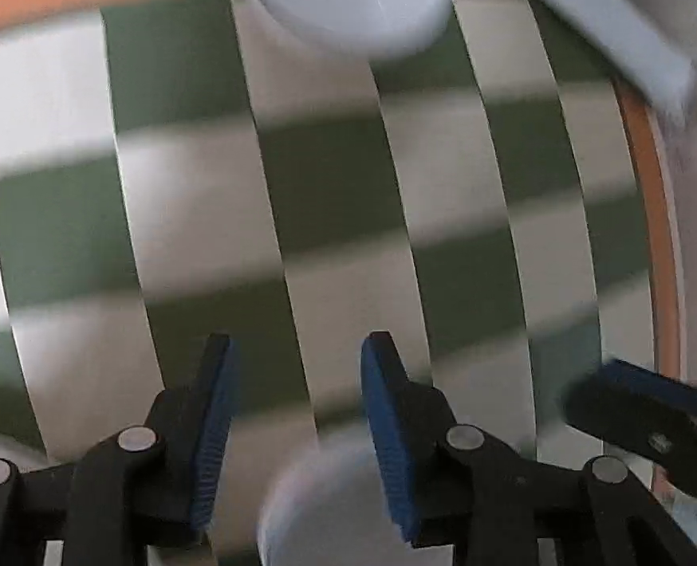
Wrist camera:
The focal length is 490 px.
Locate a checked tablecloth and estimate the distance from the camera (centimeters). column 196, row 186, 24.6 cm
